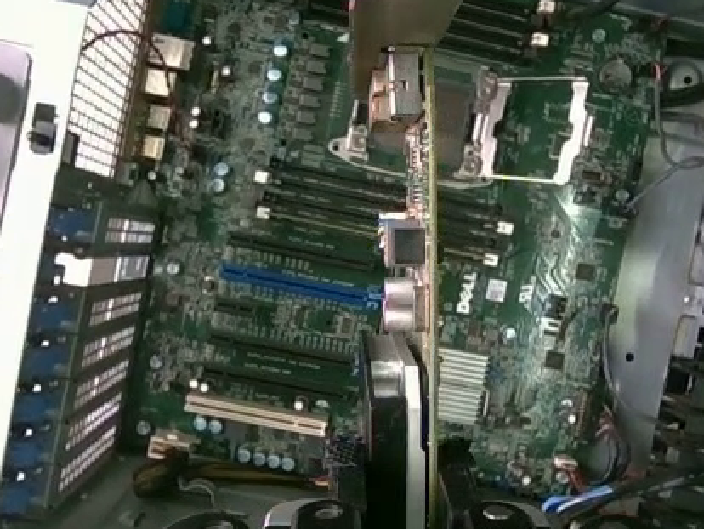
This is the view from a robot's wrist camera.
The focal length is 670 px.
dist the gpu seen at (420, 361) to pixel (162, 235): 29.9 cm
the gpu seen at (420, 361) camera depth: 14.5 cm
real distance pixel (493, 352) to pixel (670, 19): 23.6 cm
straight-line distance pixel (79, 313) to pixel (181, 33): 18.7 cm
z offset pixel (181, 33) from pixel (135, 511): 6.1 cm
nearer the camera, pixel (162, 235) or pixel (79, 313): pixel (79, 313)
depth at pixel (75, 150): 28.4 cm
